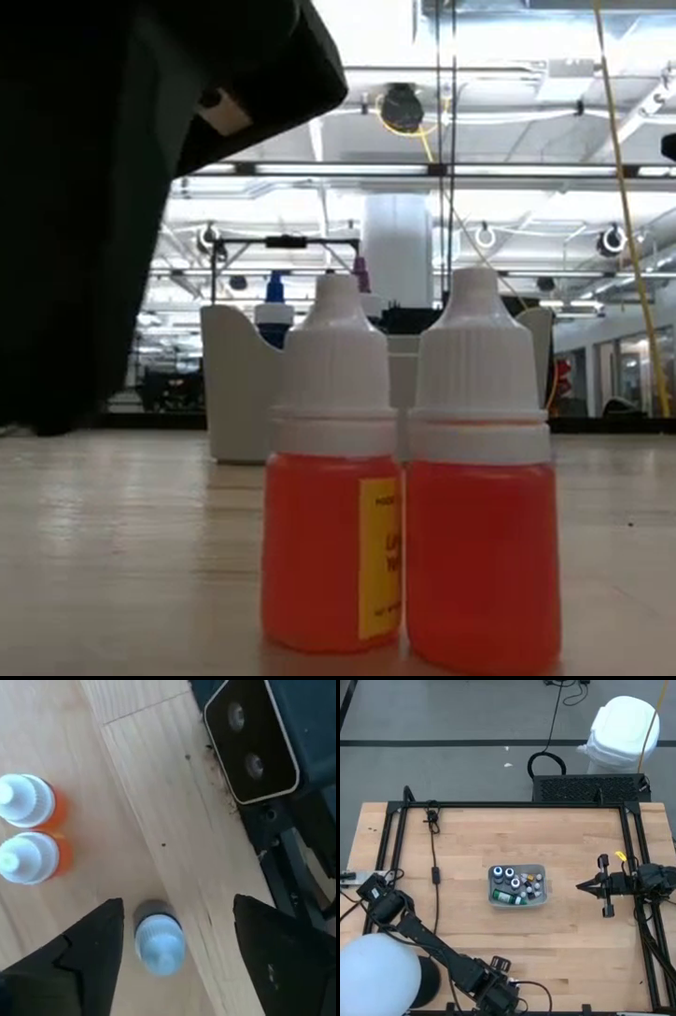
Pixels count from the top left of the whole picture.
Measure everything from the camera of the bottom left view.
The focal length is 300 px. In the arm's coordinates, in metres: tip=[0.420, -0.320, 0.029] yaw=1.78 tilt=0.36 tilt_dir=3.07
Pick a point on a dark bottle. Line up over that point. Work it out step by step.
Dark bottle: pixel (158, 941)
Spot straight below the gripper: (165, 894)
Offset right in the picture: about -0.008 m
Offset up in the picture: about -0.010 m
Picture right, in the arm's axes = (cos(yaw), sin(yaw)) = (cos(1.78), sin(1.78)) = (-0.208, 0.978)
Picture up, in the arm's axes = (-sin(yaw), cos(yaw)) = (-0.978, -0.208)
Move = offset right * picture right + offset up * picture up = -0.008 * (-0.208, 0.978) + (-0.010) * (-0.978, -0.208) = (0.011, -0.006) m
Target = tip + move = (0.420, -0.320) + (0.011, -0.006) = (0.431, -0.326) m
Distance to move = sqrt(0.011^2 + (-0.006)^2) = 0.013 m
Lined up before the move (within 0.02 m)? 0.013 < 0.02, so yes
